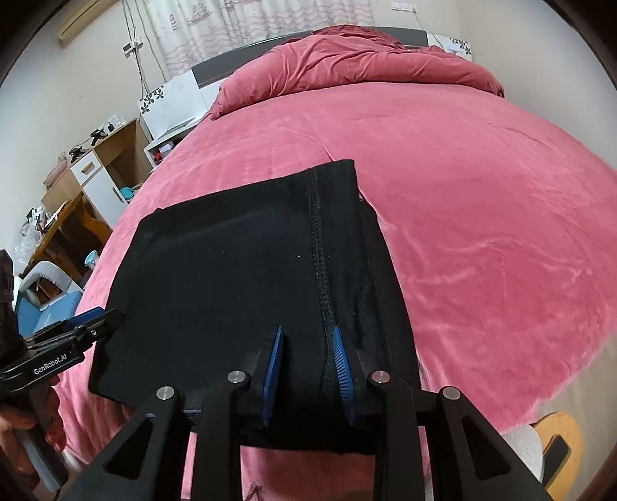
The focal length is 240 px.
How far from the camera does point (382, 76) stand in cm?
80.0

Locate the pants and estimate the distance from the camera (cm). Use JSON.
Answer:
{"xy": [231, 270], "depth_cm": 17.4}

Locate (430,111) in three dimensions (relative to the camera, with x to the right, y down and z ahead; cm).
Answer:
(31.4, -40.3, 45.3)

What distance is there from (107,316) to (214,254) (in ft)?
0.406

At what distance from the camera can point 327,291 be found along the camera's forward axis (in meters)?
0.144

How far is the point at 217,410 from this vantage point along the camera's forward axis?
2.24 inches

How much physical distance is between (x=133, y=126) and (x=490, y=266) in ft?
8.095

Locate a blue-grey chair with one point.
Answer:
(42, 305)

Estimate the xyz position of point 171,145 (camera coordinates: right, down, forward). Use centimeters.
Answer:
(-104.7, -94.9, 143.7)

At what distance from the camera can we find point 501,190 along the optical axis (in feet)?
0.774

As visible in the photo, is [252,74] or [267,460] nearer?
[267,460]

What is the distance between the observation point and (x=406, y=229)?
0.753 feet

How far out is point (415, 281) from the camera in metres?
0.193

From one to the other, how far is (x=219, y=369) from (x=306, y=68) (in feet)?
3.948

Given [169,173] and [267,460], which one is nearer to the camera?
[267,460]

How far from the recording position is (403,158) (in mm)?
312

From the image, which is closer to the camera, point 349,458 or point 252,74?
point 349,458

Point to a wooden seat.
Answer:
(552, 432)

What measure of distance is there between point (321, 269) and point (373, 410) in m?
0.101

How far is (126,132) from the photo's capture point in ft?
4.514
